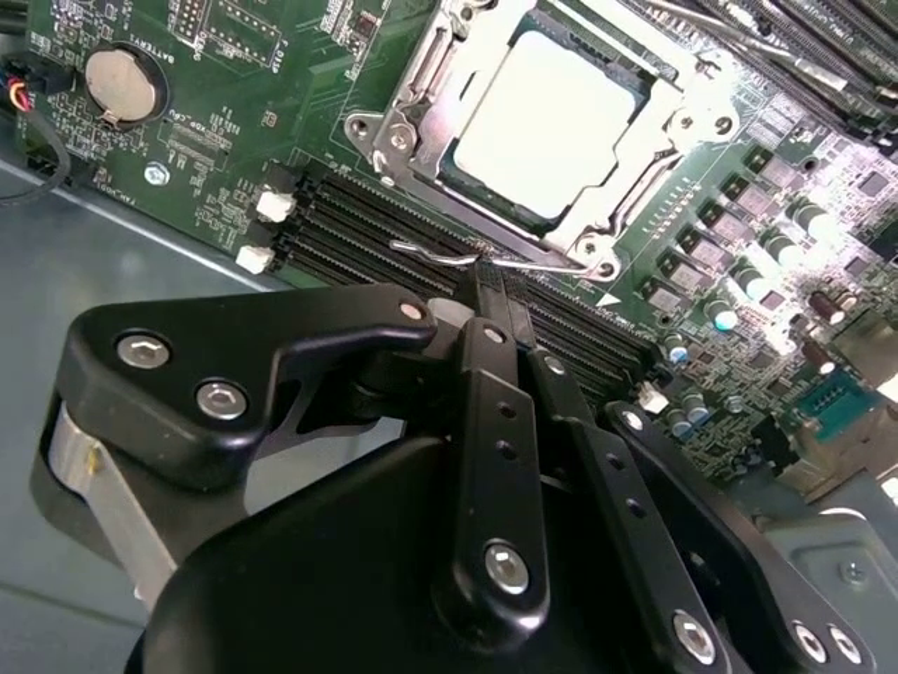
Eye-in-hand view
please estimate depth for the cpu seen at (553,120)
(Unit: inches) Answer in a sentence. The distance between the lens and the cpu seen at (553,120) is 6.3 inches.
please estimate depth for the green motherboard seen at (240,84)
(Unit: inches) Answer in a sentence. The distance between the lens and the green motherboard seen at (240,84) is 6.5 inches.
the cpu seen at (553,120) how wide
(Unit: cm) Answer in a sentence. The true width of the cpu seen at (553,120) is 4.4 centimetres.
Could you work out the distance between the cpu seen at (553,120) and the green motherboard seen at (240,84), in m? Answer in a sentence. The Euclidean distance from the cpu seen at (553,120) to the green motherboard seen at (240,84) measures 0.093 metres.
